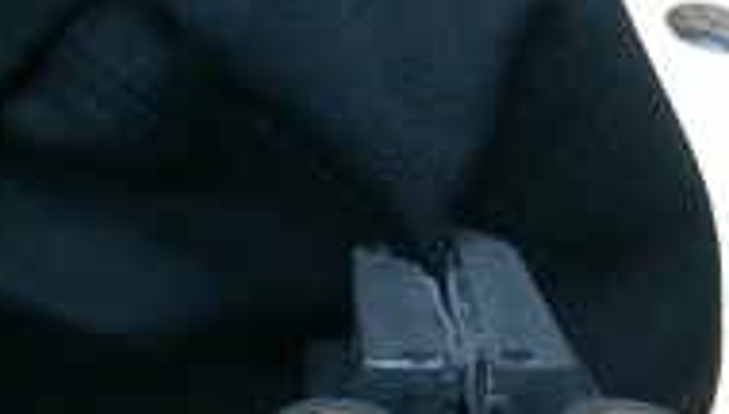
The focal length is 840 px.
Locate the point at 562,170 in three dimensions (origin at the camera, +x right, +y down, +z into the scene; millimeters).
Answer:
(27, -5, 115)

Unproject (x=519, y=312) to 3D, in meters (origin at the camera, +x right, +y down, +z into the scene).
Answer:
(0.016, 0.011, 0.086)

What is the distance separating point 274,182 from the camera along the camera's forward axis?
4.18 inches

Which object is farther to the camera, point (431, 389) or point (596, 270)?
point (596, 270)

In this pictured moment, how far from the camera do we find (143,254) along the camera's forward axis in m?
0.130

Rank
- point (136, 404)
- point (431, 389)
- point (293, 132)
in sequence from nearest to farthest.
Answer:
point (431, 389)
point (293, 132)
point (136, 404)

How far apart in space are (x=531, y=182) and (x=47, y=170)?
0.073 m

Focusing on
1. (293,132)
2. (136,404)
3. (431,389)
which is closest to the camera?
(431,389)

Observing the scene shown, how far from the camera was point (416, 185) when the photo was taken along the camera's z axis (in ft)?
0.315

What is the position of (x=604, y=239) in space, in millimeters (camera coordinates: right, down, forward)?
(36, 5, 126)

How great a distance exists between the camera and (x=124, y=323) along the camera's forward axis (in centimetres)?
12.3

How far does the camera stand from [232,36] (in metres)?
0.116

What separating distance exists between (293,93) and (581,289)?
5.8 cm

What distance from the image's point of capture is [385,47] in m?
0.096

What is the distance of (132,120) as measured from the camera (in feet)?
0.405

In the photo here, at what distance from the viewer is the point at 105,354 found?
123mm

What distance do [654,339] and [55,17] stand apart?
10.8 centimetres

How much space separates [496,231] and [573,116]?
0.064 feet

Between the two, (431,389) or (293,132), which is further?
(293,132)

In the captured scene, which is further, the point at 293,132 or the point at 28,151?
the point at 28,151

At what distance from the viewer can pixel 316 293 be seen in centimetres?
11.1

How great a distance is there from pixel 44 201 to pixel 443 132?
0.225ft

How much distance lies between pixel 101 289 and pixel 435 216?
0.061 metres
